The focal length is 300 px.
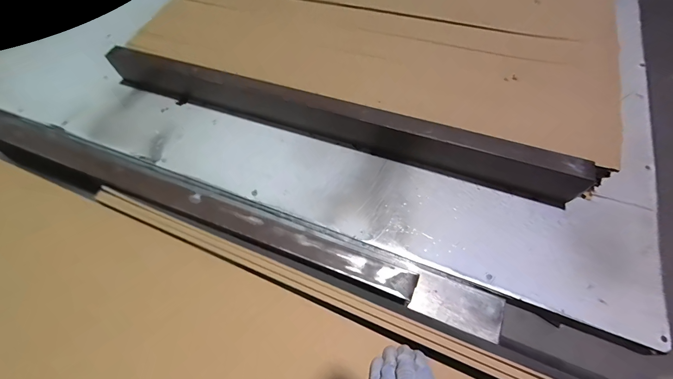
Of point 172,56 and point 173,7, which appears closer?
point 172,56

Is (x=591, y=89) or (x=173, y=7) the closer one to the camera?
(x=591, y=89)

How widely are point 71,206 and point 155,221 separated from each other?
0.551 feet

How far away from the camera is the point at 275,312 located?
0.626 m

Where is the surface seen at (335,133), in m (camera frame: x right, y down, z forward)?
(-0.002, -0.115, 0.622)

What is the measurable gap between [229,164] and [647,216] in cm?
76.6

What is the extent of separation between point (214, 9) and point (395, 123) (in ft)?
1.817

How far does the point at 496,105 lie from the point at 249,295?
0.669 metres

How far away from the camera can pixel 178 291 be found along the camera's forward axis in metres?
0.567

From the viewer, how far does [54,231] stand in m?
0.505

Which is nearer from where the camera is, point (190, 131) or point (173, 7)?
point (190, 131)

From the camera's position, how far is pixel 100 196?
535 millimetres

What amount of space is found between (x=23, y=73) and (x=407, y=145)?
1026 mm

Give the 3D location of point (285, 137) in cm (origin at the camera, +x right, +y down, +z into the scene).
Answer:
(-10.8, -10.9, 63.8)

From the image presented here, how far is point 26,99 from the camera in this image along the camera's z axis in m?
0.770

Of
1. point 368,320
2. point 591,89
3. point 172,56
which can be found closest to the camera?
point 368,320

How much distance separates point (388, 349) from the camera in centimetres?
38.2

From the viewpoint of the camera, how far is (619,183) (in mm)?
530

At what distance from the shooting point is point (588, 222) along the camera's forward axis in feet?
1.708

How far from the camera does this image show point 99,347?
17.87 inches

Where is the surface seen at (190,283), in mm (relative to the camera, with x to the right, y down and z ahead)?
(-283, 182, 584)

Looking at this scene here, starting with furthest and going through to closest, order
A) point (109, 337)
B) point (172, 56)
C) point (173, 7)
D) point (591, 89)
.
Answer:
point (173, 7)
point (172, 56)
point (591, 89)
point (109, 337)

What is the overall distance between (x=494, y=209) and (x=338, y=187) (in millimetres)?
284
